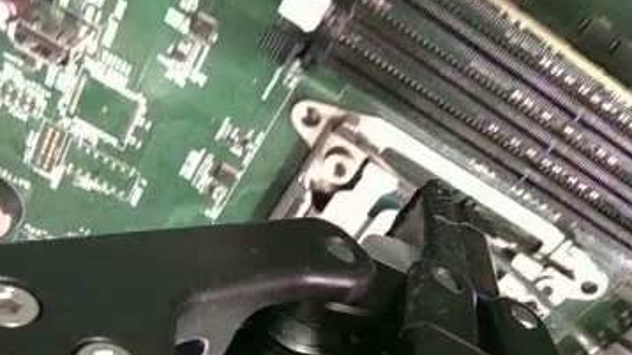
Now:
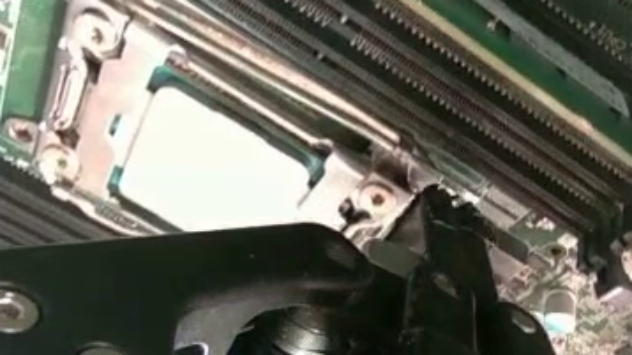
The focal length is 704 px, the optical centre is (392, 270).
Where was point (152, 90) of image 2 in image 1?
[370, 213]
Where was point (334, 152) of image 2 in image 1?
[518, 254]
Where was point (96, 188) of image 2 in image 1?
hidden
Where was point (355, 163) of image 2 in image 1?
[532, 261]
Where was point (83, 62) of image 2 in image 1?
[310, 195]
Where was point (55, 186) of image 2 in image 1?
hidden
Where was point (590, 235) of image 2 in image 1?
out of view
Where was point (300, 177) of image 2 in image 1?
hidden
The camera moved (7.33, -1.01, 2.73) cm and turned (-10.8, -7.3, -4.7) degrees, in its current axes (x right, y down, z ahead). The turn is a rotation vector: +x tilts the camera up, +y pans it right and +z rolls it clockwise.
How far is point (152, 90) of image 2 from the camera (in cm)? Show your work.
In image 1: (370, 213)
Lens distortion: small
Corrected for the turn = (370, 213) rotated by (10.8, 7.3, 4.7) degrees = (471, 77)
Shift in x = 471 − 152 = 319 px
Pixels from centre = 471 − 392 = 79 px
Depth = (focal length × move right − pixels from centre × move ahead) ÷ shift = (704 × 7.33 − 79 × 2.73) ÷ 319 = (5160.32 − 215.67) ÷ 319 = 4944.65 ÷ 319 = 15.5 cm
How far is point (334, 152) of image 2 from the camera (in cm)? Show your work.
In image 1: (518, 254)
Lens distortion: small
Corrected for the turn = (518, 254) rotated by (10.8, 7.3, 4.7) degrees = (624, 131)
Shift in x = 624 − 334 = 290 px
Pixels from centre = 624 − 392 = 232 px
Depth = (focal length × move right − pixels from centre × move ahead) ÷ shift = (704 × 7.33 − 232 × 2.73) ÷ 290 = (5160.32 − 633.36) ÷ 290 = 4526.96 ÷ 290 = 15.6 cm
